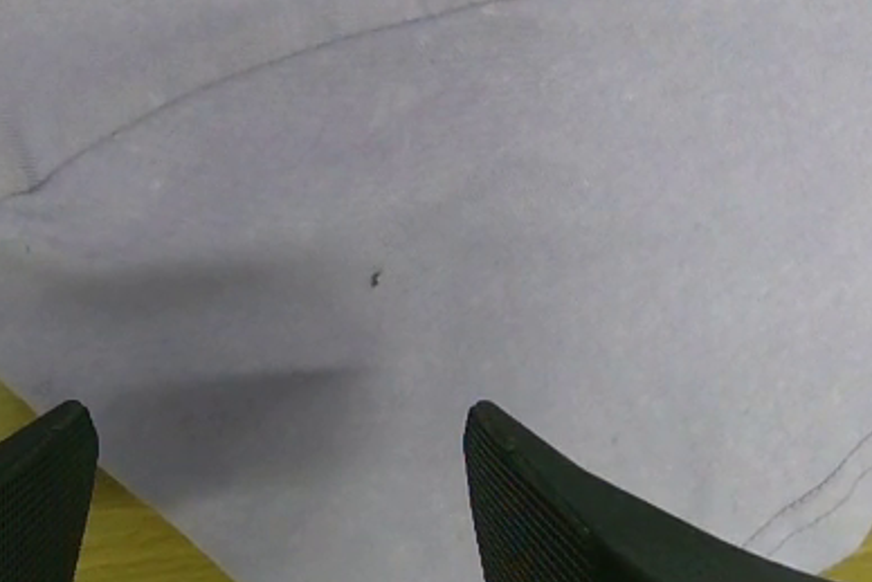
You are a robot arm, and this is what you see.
For the cloth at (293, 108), what's the left/right correction for the gripper? Report lengths in centimetres.
Answer: right: 0.3 cm
How much more must the gripper move forward for its fingers to be level with the cloth? Report lengths in centimetres.
Answer: 4.8 cm
